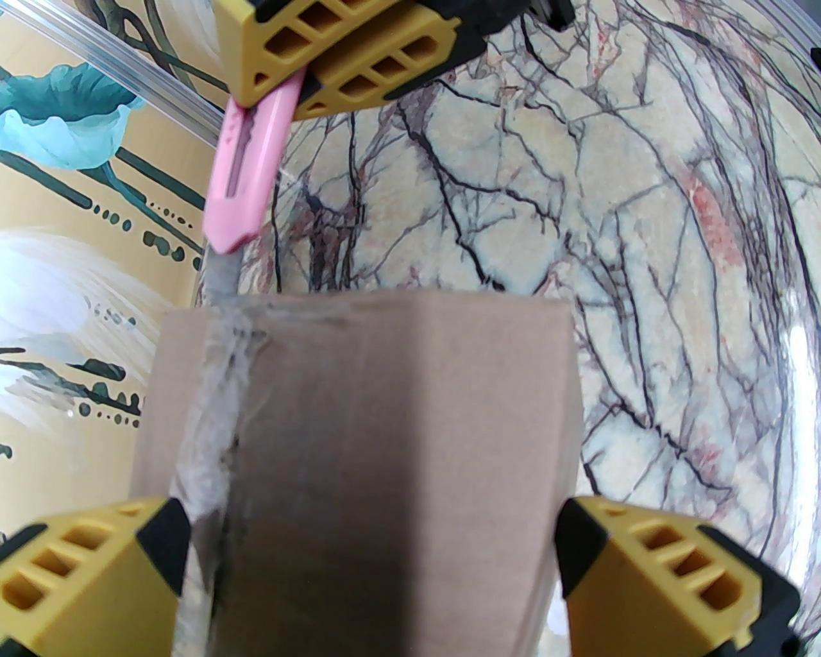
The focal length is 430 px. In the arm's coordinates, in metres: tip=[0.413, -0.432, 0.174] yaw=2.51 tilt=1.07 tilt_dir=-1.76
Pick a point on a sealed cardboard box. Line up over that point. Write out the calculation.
Sealed cardboard box: at (385, 450)
Going straight down, the gripper lands at: (350, 513)
Gap right in the image: about 0.014 m
Gap up in the image: about 0.014 m
Image right, in the arm's axes = (cos(yaw), sin(yaw)) = (cos(2.51), sin(2.51)) = (-0.807, 0.590)
Image up, in the arm's axes = (-sin(yaw), cos(yaw)) = (-0.590, -0.807)
Move = gap right * image right + gap up * image up = 0.014 * (-0.807, 0.590) + 0.014 * (-0.590, -0.807) = (-0.020, -0.003) m
Target = tip + move = (0.413, -0.432) + (-0.020, -0.003) = (0.393, -0.435) m
Distance to move = sqrt((-0.020)^2 + (-0.003)^2) = 0.02022 m
Already lined up (within 0.02 m)? 0.02022 >= 0.02, so no
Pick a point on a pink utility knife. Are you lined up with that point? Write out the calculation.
Pink utility knife: at (240, 174)
Going straight down, the gripper lands at: (350, 513)
Gap right in the image: about -0.017 m
Gap up in the image: about 0.089 m
Image right, in the arm's axes = (cos(yaw), sin(yaw)) = (cos(2.51), sin(2.51)) = (-0.807, 0.590)
Image up, in the arm's axes = (-sin(yaw), cos(yaw)) = (-0.590, -0.807)
Move = gap right * image right + gap up * image up = -0.017 * (-0.807, 0.590) + 0.089 * (-0.590, -0.807) = (-0.039, -0.082) m
Target = tip + move = (0.413, -0.432) + (-0.039, -0.082) = (0.374, -0.514) m
Distance to move = sqrt((-0.039)^2 + (-0.082)^2) = 0.091 m
Lined up (within 0.02 m)? 0.091 >= 0.02, so no
